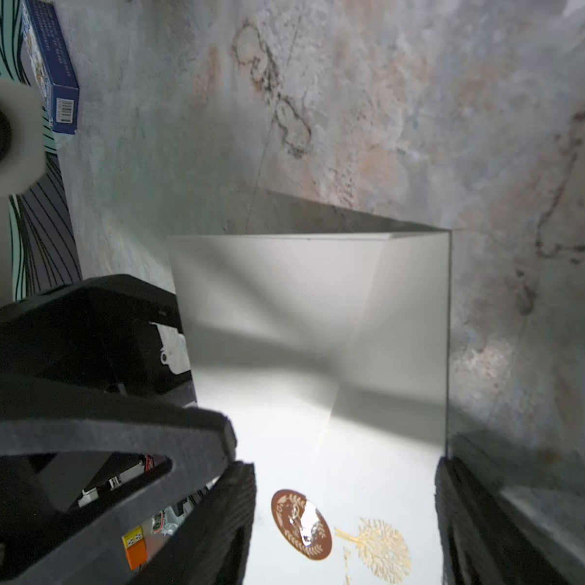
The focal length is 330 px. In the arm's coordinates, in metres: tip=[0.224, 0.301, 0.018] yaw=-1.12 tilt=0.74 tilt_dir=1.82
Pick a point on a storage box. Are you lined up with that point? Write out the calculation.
Storage box: pixel (46, 47)
Where the gripper would land if lowered straight down: (376, 441)
Offset right in the picture ~ -0.316 m
Offset up in the picture ~ 0.161 m
Picture right, in the arm's axes = (cos(yaw), sin(yaw)) = (cos(-1.12), sin(-1.12)) = (0.436, -0.900)
Picture up, in the arm's axes = (-sin(yaw), cos(yaw)) = (0.900, 0.436)
Move = offset right * picture right + offset up * picture up = -0.316 * (0.436, -0.900) + 0.161 * (0.900, 0.436) = (0.007, 0.355) m
Target = tip + move = (0.224, 0.301) + (0.007, 0.355) = (0.231, 0.656) m
Distance to move = sqrt(0.007**2 + 0.355**2) = 0.355 m
Lined up (within 0.02 m)? 0.355 >= 0.02, so no
